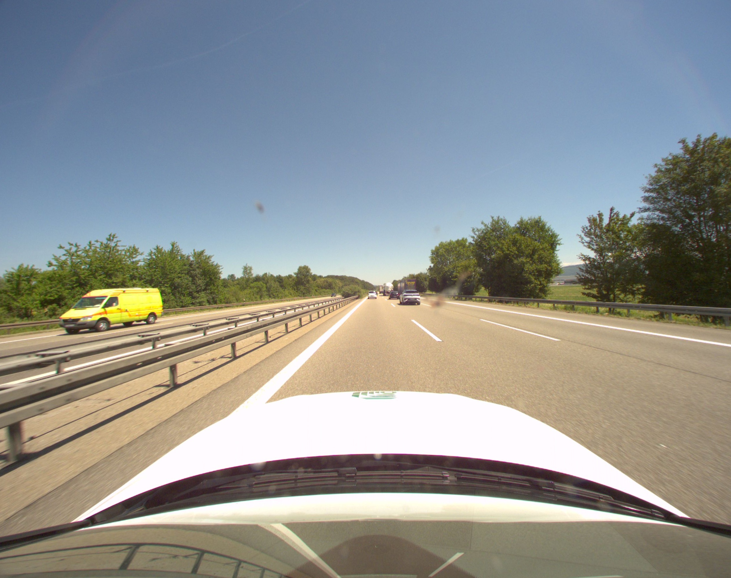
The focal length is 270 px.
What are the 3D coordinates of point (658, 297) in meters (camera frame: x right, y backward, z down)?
(16.41, -15.59, 0.58)

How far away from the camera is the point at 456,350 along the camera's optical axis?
685 cm

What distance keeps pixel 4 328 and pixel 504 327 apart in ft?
91.4

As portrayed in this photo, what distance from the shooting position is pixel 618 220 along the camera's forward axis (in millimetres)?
20395

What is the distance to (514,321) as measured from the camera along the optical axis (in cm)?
1294

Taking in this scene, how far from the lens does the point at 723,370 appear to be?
4.90 m

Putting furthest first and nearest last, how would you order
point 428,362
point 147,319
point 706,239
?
point 147,319 → point 706,239 → point 428,362

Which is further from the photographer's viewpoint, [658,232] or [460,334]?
[658,232]

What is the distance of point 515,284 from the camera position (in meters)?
32.8

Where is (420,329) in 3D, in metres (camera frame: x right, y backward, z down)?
(1.93, -10.56, 1.61)

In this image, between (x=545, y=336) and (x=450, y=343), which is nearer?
(x=450, y=343)

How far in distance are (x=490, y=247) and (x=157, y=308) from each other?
38.1 metres

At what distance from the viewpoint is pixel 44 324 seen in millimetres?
18432

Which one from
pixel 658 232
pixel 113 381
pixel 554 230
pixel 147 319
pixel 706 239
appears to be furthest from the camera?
pixel 554 230

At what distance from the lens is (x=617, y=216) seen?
21169mm

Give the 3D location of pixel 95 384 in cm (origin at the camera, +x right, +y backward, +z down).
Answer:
(-299, -297, 104)

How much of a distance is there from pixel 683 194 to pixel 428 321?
15.4 metres

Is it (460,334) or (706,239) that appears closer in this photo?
(460,334)

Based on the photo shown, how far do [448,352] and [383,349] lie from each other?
1609 millimetres

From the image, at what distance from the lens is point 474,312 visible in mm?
18095

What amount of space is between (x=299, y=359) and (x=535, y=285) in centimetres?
3158

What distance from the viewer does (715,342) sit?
305 inches

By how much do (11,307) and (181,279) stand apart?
16665mm
